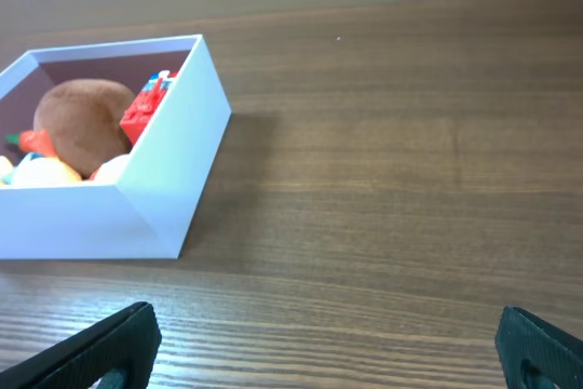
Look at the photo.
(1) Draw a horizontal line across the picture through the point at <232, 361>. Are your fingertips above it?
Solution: yes
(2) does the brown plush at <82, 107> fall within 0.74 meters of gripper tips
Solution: yes
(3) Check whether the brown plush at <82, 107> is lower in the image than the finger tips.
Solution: no
